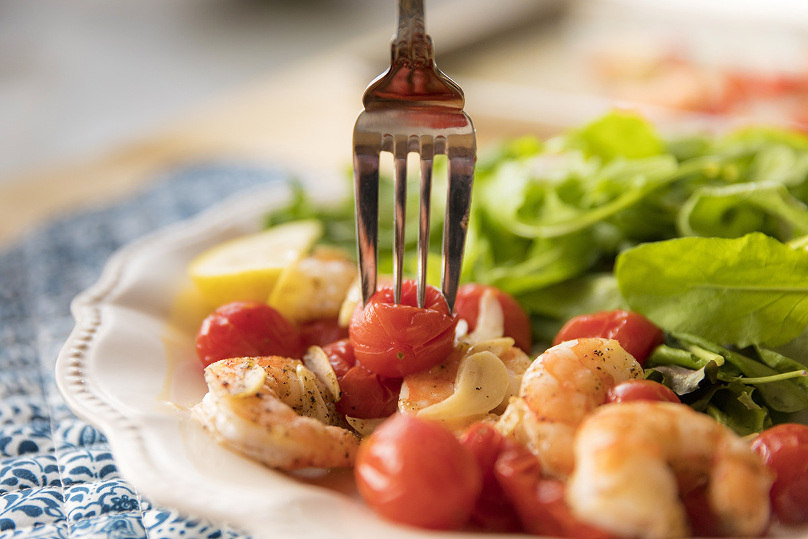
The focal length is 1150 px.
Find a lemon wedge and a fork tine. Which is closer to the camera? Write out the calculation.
Lemon wedge: at (251, 262), depth ≈ 33.3 cm
Fork tine: at (456, 218), depth ≈ 26.8 cm
Depths: 26.8 < 33.3
Answer: fork tine
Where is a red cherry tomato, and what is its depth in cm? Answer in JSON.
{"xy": [417, 473], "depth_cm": 22.2}
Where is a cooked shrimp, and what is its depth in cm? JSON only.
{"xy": [275, 414], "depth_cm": 24.2}
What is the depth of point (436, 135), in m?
0.27
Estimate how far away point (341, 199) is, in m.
0.41
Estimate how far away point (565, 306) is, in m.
0.33
